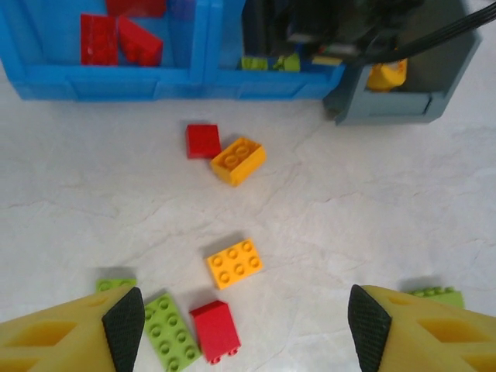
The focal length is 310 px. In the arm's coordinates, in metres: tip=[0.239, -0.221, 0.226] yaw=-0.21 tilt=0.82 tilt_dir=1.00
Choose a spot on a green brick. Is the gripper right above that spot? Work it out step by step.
Green brick: pixel (174, 345)
Where the gripper would land: (165, 287)
Error right in the picture: about 0.010 m
Error up in the picture: about -0.047 m
Picture right, in the arm's axes = (cos(yaw), sin(yaw)) = (cos(-0.21), sin(-0.21)) = (0.978, -0.208)
Picture up, in the arm's axes = (-sin(yaw), cos(yaw)) = (0.208, 0.978)
Move = error right * picture right + error up * picture up = 0.010 * (0.978, -0.208) + (-0.047) * (0.208, 0.978) = (0.000, -0.048) m
Goal = tip + move = (0.239, -0.221) + (0.000, -0.048) = (0.239, -0.269) m
Length of the move = sqrt(0.000^2 + (-0.048)^2) = 0.048 m
Lined up (within 0.02 m)? 0.048 >= 0.02, so no
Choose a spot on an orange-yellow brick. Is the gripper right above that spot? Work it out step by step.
Orange-yellow brick: pixel (238, 261)
Where the gripper would land: (165, 287)
Error right in the picture: about 0.063 m
Error up in the picture: about 0.024 m
Picture right, in the arm's axes = (cos(yaw), sin(yaw)) = (cos(-0.21), sin(-0.21)) = (0.978, -0.208)
Picture up, in the arm's axes = (-sin(yaw), cos(yaw)) = (0.208, 0.978)
Move = error right * picture right + error up * picture up = 0.063 * (0.978, -0.208) + 0.024 * (0.208, 0.978) = (0.067, 0.010) m
Goal = tip + move = (0.239, -0.221) + (0.067, 0.010) = (0.306, -0.211) m
Length of the move = sqrt(0.067^2 + 0.010^2) = 0.068 m
Lined up (within 0.02 m)? 0.068 >= 0.02, so no
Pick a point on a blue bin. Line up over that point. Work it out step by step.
Blue bin: pixel (40, 38)
Where the gripper would land: (165, 287)
Error right in the picture: about -0.135 m
Error up in the picture: about 0.230 m
Picture right, in the arm's axes = (cos(yaw), sin(yaw)) = (cos(-0.21), sin(-0.21)) = (0.978, -0.208)
Picture up, in the arm's axes = (-sin(yaw), cos(yaw)) = (0.208, 0.978)
Move = error right * picture right + error up * picture up = -0.135 * (0.978, -0.208) + 0.230 * (0.208, 0.978) = (-0.084, 0.253) m
Goal = tip + move = (0.239, -0.221) + (-0.084, 0.253) = (0.155, 0.032) m
Length of the move = sqrt((-0.084)^2 + 0.253^2) = 0.267 m
Already lined up (within 0.02 m)? 0.267 >= 0.02, so no
